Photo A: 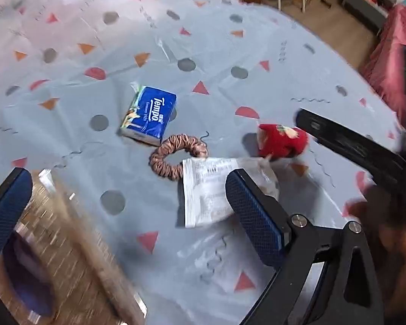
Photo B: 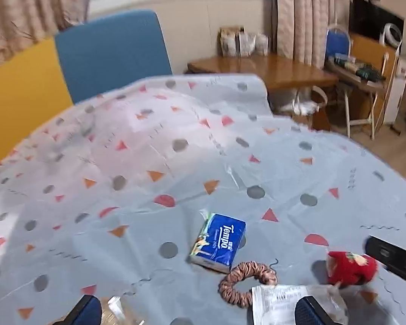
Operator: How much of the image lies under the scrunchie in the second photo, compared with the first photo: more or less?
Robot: less
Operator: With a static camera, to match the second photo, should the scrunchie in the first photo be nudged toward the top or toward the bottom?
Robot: toward the bottom
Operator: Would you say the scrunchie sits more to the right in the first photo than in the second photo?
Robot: no
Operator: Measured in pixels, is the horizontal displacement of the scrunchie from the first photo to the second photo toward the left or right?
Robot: right
